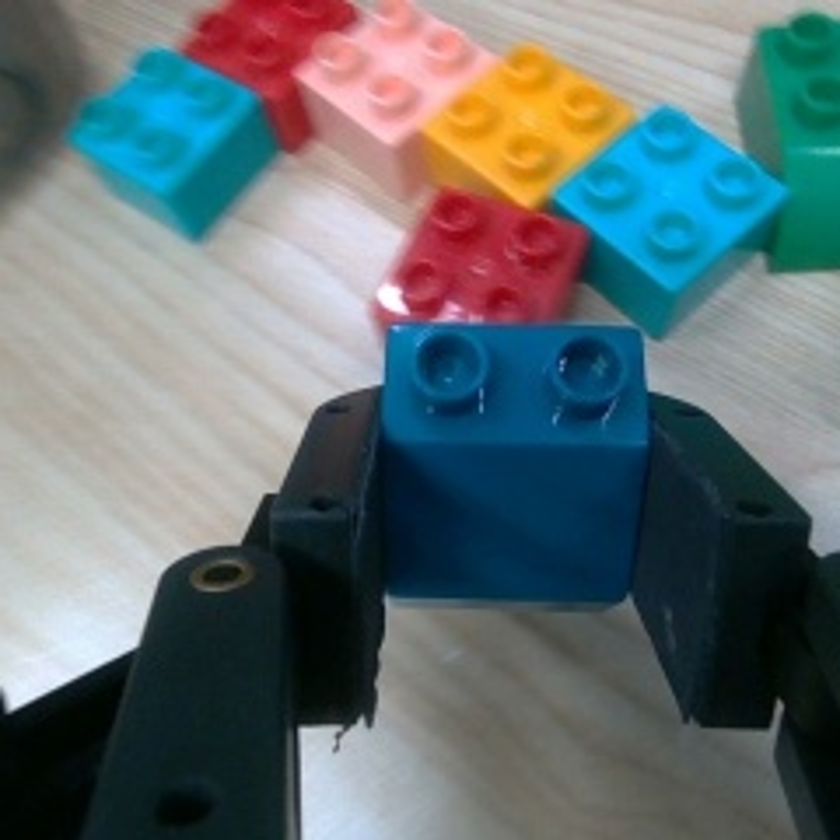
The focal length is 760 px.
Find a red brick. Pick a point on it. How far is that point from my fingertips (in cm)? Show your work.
Where the fingertips would meet: at (489, 463), depth ≈ 11.2 cm
Red brick: at (484, 257), depth ≈ 14.2 cm
Ahead = object depth - fingertip depth = 14.2 - 11.2 = 3.0 cm
Right of the fingertips ≈ 0.2 cm
Down from the fingertips ≈ -3.7 cm
Total distance = √(ahead² + right² + down²) = √(3.0² + 0.2² + (-3.7)²) = 4.8 cm
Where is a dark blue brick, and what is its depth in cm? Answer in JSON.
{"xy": [512, 467], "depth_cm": 8.6}
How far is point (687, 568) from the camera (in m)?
0.08
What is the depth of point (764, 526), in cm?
7.0
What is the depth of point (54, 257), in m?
0.18
